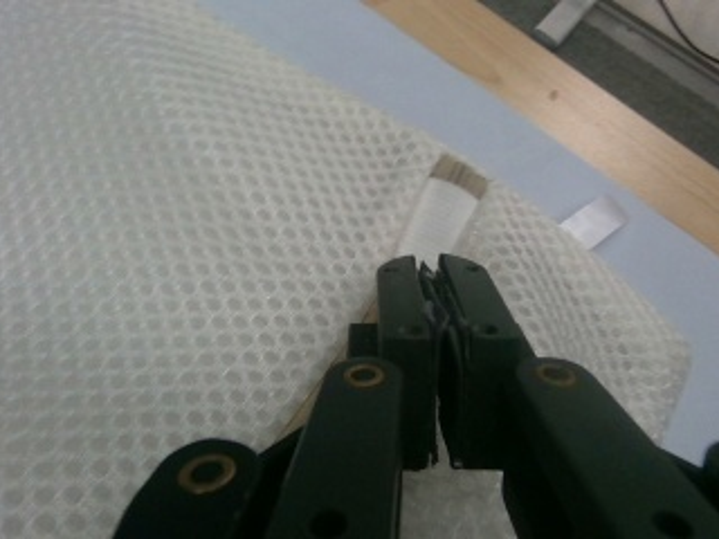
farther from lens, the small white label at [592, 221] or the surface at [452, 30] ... the surface at [452, 30]
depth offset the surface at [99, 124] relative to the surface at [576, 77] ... -8 cm
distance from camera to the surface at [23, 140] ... 11 cm
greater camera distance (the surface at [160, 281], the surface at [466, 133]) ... the surface at [466, 133]
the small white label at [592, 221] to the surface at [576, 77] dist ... 8 cm
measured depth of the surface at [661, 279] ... 13 cm
